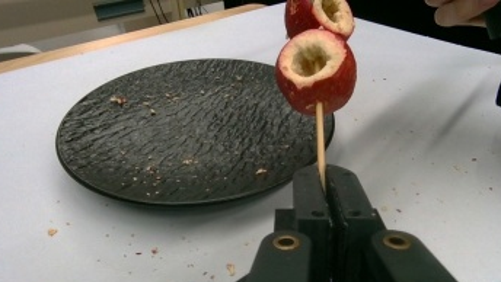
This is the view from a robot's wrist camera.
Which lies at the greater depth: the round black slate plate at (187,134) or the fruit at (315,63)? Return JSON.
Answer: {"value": "round black slate plate"}
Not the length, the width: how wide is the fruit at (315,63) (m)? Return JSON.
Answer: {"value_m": 0.03}
